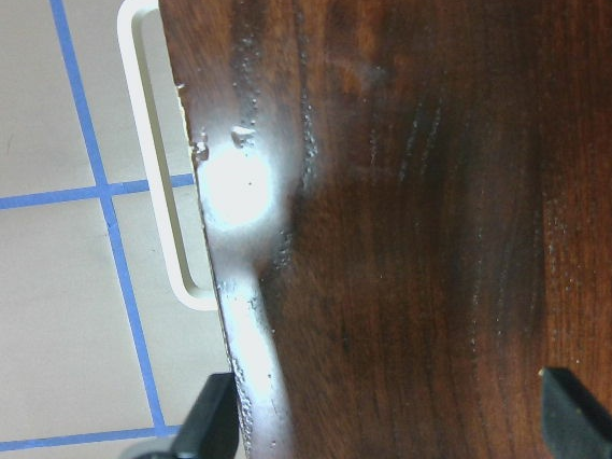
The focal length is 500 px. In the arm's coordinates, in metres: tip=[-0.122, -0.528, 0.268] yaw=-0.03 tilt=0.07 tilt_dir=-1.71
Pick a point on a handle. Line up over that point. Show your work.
Handle: at (142, 1)
Where the gripper would land: (376, 304)
Offset right in the image ~ -0.109 m
Offset up in the image ~ 0.140 m
Image right, in the arm's axes = (cos(yaw), sin(yaw)) = (cos(-0.03), sin(-0.03)) = (1.000, -0.030)
Image up, in the arm's axes = (-sin(yaw), cos(yaw)) = (0.030, 1.000)
Move = offset right * image right + offset up * image up = -0.109 * (1.000, -0.030) + 0.140 * (0.030, 1.000) = (-0.105, 0.143) m
New position = tip + move = (-0.122, -0.528) + (-0.105, 0.143) = (-0.227, -0.385) m
Distance to move = sqrt((-0.105)**2 + 0.143**2) = 0.177 m
Already lined up (within 0.02 m)? 0.177 >= 0.02, so no
